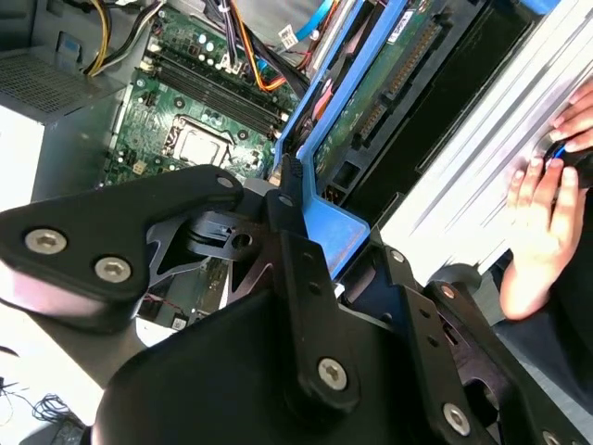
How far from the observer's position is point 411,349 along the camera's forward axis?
0.080 meters

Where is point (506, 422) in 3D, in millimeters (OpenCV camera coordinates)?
(49, 47, 84)

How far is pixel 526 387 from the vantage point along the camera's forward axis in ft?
0.293

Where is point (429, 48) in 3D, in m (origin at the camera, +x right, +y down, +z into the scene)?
(0.042, -0.054, 0.115)

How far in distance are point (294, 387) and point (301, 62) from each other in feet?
1.034

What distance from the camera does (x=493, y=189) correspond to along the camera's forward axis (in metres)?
0.466

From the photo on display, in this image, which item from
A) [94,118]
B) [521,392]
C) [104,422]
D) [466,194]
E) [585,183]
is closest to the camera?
[104,422]

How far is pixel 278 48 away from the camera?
1.094 feet

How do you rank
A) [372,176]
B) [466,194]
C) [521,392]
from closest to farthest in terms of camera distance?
[521,392] → [372,176] → [466,194]

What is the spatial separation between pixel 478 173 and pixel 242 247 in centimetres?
42.8

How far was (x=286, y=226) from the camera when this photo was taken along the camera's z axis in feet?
0.337

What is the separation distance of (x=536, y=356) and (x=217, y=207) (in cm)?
65.7

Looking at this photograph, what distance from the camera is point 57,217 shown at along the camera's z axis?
70mm

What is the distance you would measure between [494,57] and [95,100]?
33.8 centimetres

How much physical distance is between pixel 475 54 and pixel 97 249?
0.118 meters

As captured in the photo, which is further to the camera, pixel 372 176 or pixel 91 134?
pixel 91 134

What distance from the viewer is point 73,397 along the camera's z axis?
2.45 inches

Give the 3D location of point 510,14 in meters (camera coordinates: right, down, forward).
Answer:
(0.063, -0.060, 0.107)

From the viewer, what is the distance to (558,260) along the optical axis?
0.453m

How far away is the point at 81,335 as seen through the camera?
0.064 meters

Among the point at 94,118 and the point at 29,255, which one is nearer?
the point at 29,255

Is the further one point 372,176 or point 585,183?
point 585,183

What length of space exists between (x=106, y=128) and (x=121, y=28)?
0.338ft
